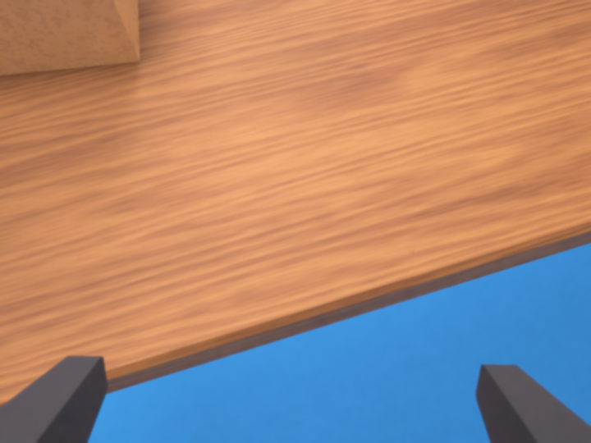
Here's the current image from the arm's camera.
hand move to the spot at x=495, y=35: Right: 6 centimeters; up: 6 centimeters; forward: 9 centimeters
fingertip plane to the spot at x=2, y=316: 3 centimeters
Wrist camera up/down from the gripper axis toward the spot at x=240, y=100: Up
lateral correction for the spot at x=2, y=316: Left: 7 centimeters
